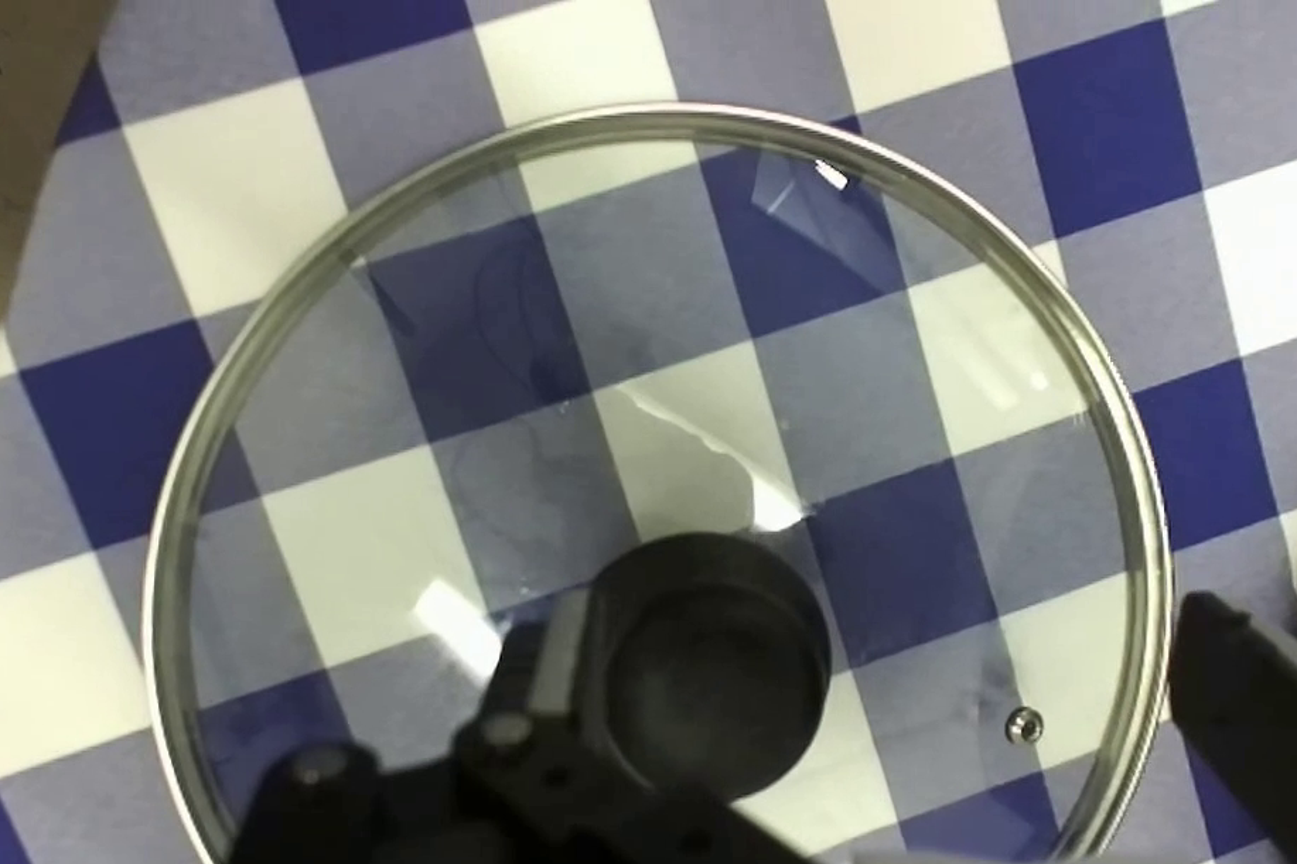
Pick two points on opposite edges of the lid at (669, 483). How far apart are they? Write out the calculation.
Real size ≈ 24.0 cm
Opposite edges: (162, 492), (1154, 476)
Size in pixels = sqrt((1154 - 162)^2 + (492 - 476)^2) = 992 px
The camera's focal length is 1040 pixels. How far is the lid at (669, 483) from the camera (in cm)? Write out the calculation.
Depth = focal length * real size / size in pixels = 1040 * 24.0 / 992 = 25.2 cm
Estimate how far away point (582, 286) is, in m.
0.247
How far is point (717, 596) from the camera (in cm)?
20.0
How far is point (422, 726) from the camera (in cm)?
25.7
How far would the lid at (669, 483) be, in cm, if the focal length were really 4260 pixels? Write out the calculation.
Depth = focal length * real size / size in pixels = 4260 * 24.0 / 992 = 103.1 cm
